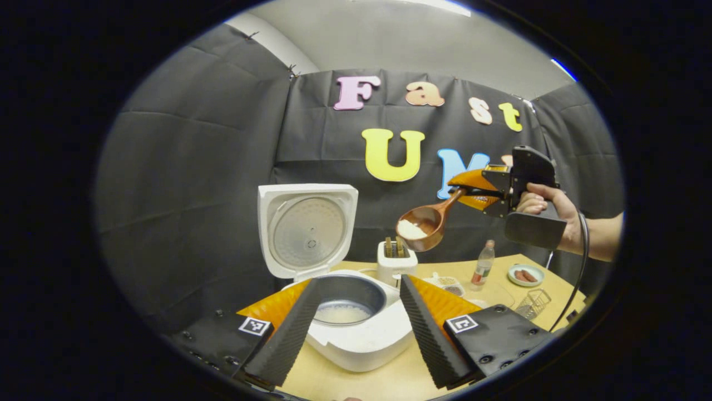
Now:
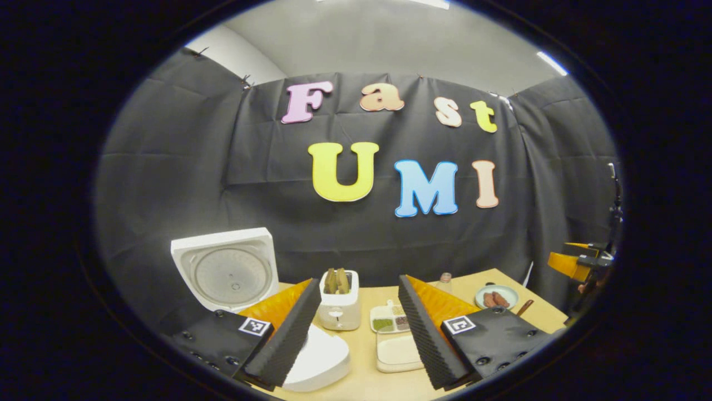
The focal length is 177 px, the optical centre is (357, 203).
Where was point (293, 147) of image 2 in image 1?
[346, 131]
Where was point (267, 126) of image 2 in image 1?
[320, 111]
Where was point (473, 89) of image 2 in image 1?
[500, 92]
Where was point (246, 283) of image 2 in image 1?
[321, 242]
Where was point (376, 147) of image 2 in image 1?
[422, 136]
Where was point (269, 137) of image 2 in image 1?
[322, 121]
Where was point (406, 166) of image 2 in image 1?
[447, 154]
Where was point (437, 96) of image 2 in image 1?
[471, 96]
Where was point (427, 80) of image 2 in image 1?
[461, 82]
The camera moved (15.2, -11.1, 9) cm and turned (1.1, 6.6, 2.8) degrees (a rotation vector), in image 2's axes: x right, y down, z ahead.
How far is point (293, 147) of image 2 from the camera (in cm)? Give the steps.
Same point in image 1: (346, 131)
Lens distortion: too large to triangulate
Depth by eye ≈ 87.3 cm
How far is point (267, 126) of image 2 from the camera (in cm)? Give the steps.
Same point in image 1: (320, 111)
Lens distortion: too large to triangulate
Depth by eye ≈ 86.0 cm
